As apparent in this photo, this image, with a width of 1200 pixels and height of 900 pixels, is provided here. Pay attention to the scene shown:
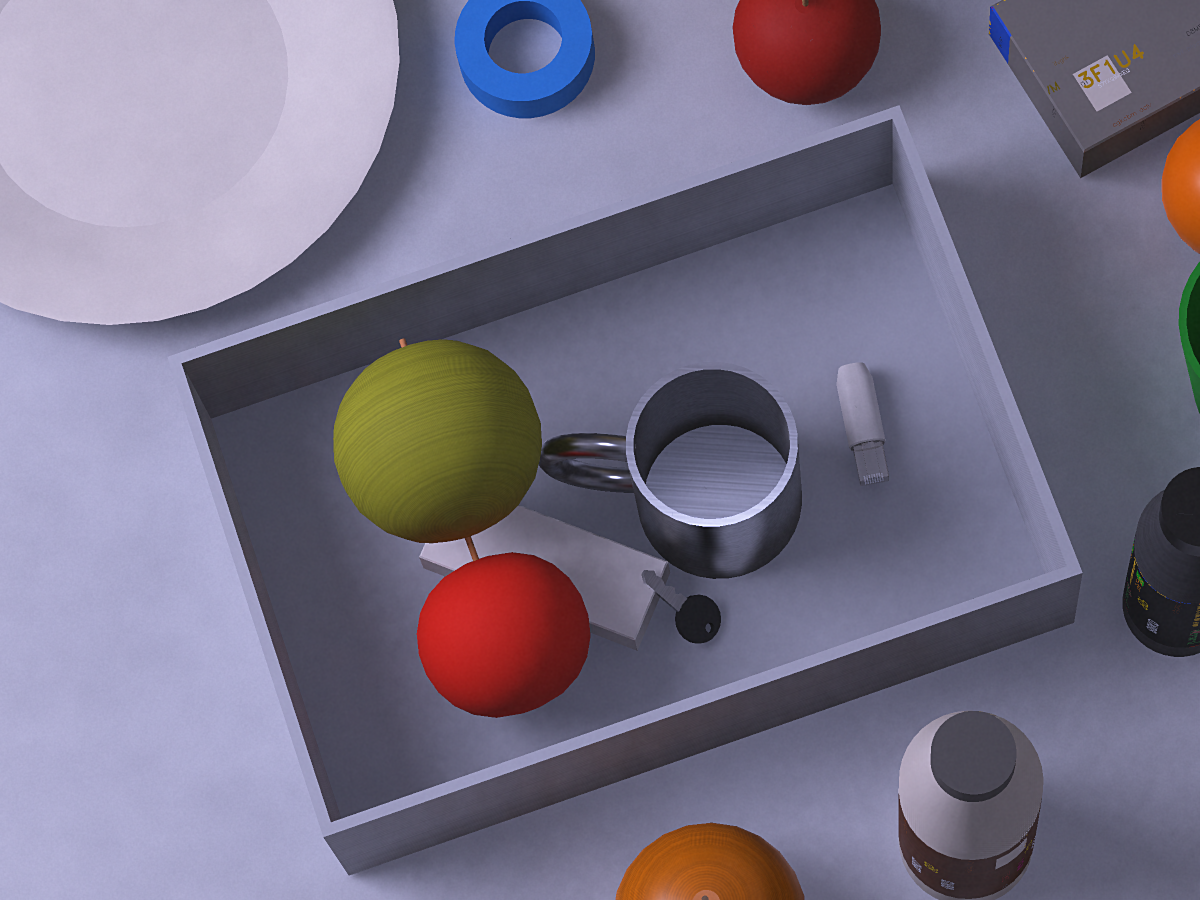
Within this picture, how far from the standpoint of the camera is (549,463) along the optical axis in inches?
62.15

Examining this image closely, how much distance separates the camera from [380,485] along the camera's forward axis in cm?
153.0

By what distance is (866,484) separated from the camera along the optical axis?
5.303ft

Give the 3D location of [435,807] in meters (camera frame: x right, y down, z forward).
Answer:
(-0.062, 0.134, 1.535)

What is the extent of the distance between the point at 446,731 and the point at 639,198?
0.728 feet

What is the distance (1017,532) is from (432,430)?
247 mm

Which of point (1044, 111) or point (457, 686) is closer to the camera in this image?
point (457, 686)

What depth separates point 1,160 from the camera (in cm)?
168.5

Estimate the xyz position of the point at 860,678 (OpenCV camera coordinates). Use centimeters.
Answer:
(10.0, 8.8, 157.0)

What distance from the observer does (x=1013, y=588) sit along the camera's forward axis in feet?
5.02

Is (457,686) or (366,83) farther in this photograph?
(366,83)

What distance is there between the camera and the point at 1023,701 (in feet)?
5.23

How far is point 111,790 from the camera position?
1609 mm

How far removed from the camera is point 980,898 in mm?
1560

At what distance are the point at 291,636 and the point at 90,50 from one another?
26.7 centimetres

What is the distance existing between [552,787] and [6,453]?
0.883 ft
